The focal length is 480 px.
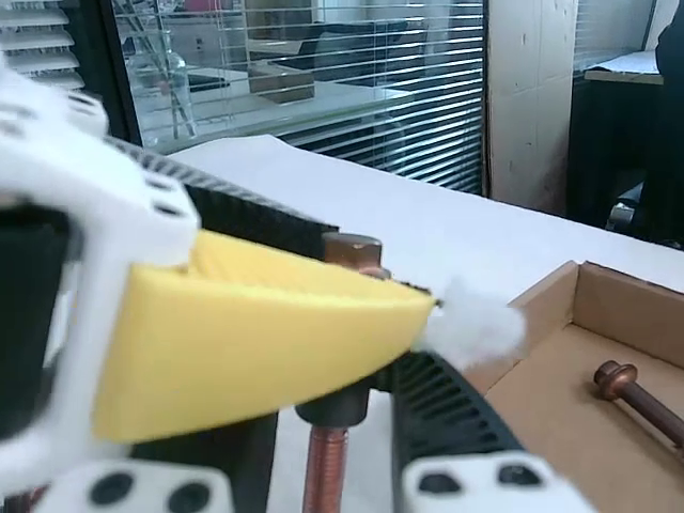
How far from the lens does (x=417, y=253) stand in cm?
39.5

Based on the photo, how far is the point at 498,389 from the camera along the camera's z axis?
25.5 cm

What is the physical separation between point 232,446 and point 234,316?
0.086 feet

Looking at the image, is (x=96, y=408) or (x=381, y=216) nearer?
(x=96, y=408)

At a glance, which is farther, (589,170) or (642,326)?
(589,170)

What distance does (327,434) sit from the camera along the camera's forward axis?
12.4cm

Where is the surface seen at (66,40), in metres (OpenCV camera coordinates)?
(-0.410, -0.314, 0.697)

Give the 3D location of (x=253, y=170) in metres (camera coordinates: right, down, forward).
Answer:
(-0.117, -0.105, 0.586)

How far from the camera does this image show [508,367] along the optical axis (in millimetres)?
265

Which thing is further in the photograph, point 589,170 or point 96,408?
point 589,170

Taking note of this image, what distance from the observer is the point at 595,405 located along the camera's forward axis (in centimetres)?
24.4

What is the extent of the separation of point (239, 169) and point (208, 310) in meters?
0.540

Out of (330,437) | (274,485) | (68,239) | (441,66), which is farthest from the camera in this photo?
(441,66)

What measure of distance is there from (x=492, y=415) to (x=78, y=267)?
0.076 metres

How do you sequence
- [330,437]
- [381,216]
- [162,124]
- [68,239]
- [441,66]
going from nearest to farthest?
[68,239], [330,437], [381,216], [162,124], [441,66]

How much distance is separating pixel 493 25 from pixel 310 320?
4.624 feet

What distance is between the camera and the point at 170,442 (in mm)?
85

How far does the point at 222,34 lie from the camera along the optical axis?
3.108 feet

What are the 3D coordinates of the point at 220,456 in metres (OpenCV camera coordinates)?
(-0.023, 0.035, 0.084)

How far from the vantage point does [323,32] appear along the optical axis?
1080mm

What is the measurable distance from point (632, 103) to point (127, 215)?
2001 millimetres

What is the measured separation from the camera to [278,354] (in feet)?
0.285

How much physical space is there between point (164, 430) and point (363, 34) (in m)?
1.200
